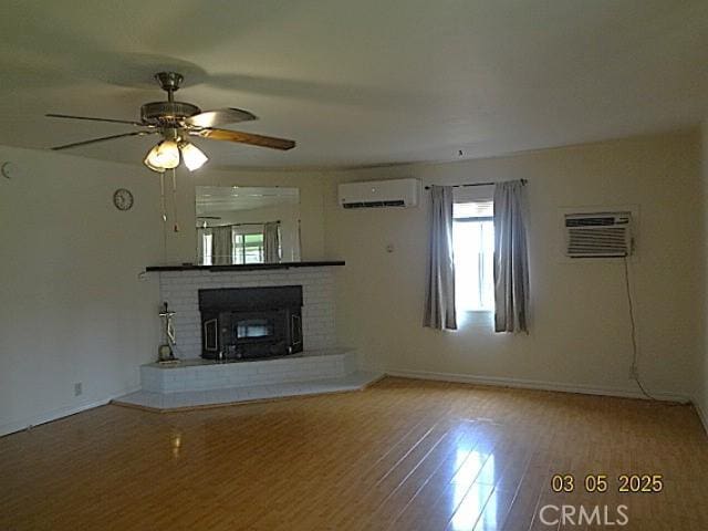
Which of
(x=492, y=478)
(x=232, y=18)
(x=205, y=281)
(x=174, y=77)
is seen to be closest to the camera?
(x=232, y=18)

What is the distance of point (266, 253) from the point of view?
636 centimetres

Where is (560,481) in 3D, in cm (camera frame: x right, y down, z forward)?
(124, 130, 337)

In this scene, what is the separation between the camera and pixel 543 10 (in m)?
2.26

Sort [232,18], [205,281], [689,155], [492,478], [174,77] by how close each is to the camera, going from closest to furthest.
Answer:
[232,18]
[174,77]
[492,478]
[689,155]
[205,281]

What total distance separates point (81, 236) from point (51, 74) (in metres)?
2.60

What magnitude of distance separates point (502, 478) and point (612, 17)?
2.59 meters

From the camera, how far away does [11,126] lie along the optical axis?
155 inches

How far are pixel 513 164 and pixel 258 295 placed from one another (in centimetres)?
310

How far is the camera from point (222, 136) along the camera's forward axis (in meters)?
3.23

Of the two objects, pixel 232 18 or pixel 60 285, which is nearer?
pixel 232 18

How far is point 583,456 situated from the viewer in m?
3.78

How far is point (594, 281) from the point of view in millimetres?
5270

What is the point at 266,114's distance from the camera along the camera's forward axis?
3807mm

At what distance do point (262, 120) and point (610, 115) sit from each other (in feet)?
8.30

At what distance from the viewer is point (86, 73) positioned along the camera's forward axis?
2.90 metres

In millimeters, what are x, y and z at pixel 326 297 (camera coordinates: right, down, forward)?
(-319, 371, 6602)

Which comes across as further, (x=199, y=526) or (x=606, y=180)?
(x=606, y=180)

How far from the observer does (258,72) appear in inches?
116

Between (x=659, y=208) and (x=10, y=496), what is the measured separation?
5.39 m

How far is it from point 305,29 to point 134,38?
2.49 ft

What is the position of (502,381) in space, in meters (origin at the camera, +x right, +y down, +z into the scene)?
(1.54, 1.19, 5.79)

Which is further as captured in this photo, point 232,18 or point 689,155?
point 689,155
